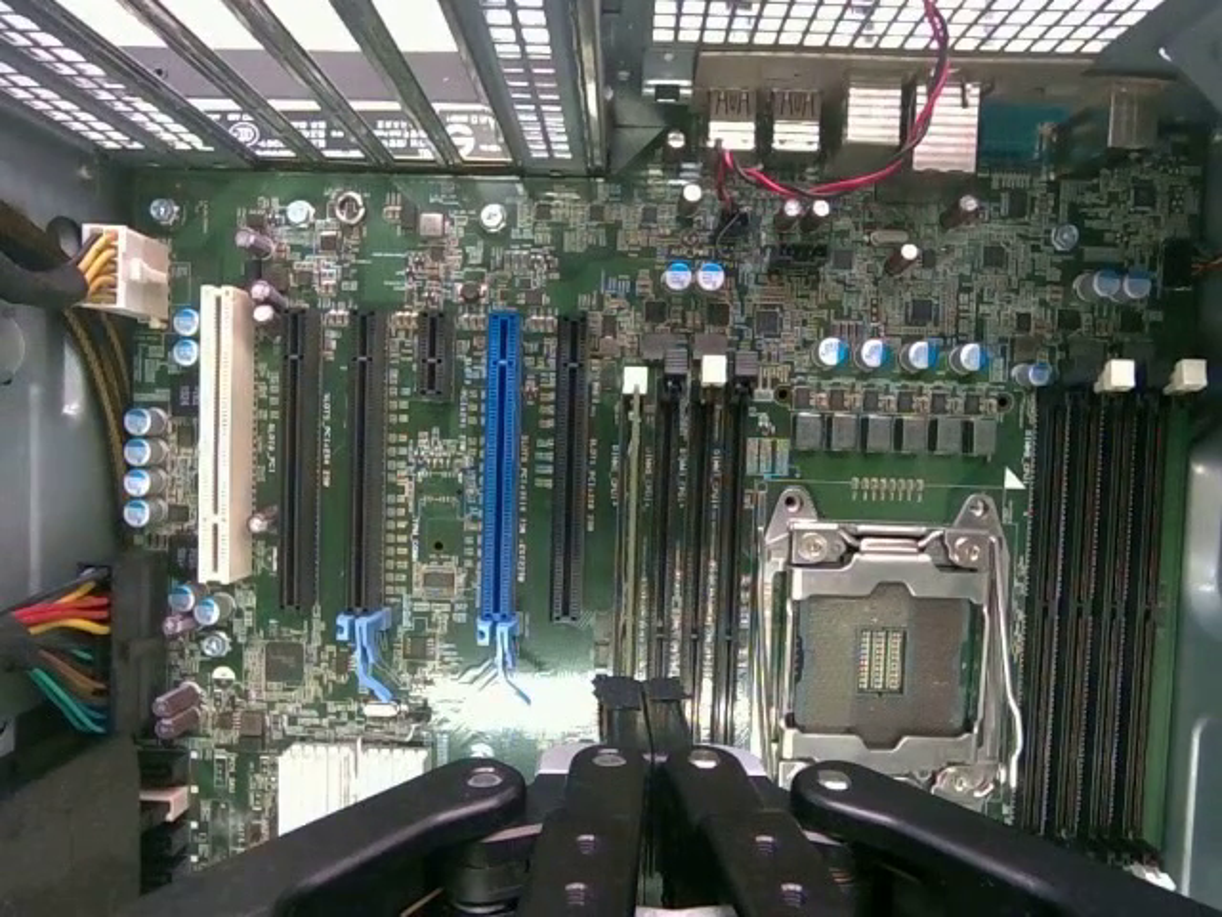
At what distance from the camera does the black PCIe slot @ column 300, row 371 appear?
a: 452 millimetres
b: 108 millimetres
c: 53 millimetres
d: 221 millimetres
d
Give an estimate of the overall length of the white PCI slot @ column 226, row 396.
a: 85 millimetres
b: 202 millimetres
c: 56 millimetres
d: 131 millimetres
a
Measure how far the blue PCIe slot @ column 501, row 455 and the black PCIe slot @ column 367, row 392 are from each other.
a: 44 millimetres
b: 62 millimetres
a
